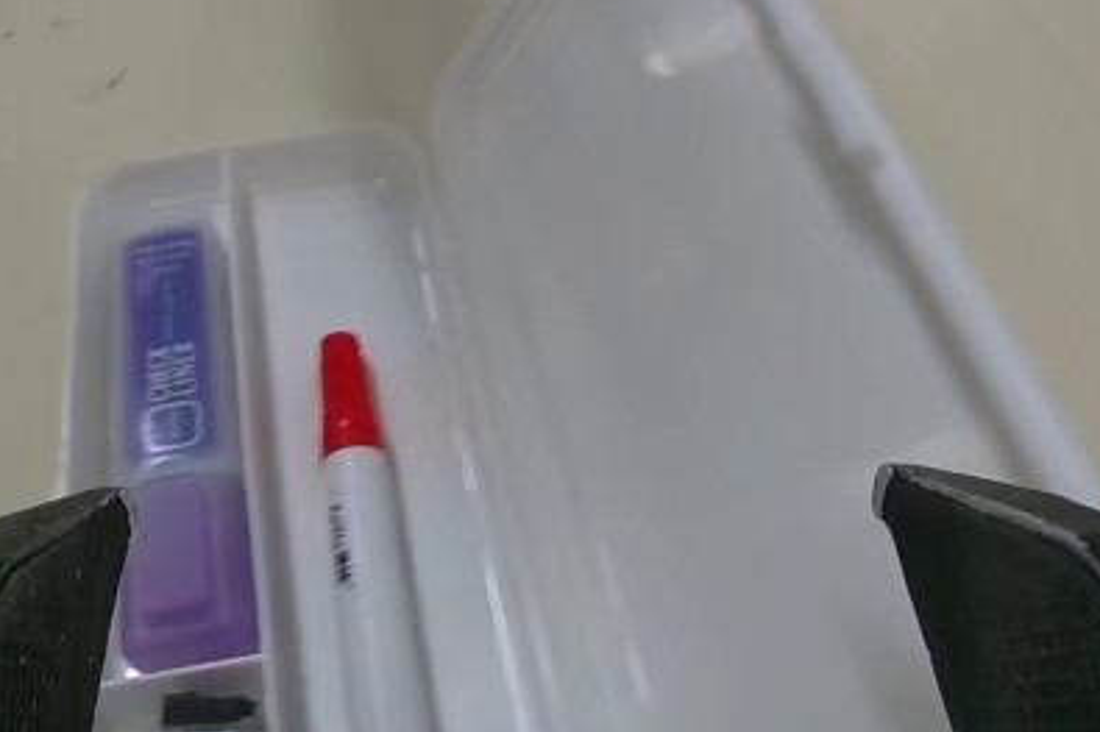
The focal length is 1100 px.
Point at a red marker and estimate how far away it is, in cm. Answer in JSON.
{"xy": [368, 683], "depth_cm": 20.0}
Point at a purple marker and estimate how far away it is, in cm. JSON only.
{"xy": [174, 457], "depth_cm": 22.2}
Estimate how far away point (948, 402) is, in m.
0.14
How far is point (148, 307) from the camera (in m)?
0.25
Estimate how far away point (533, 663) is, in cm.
20.2
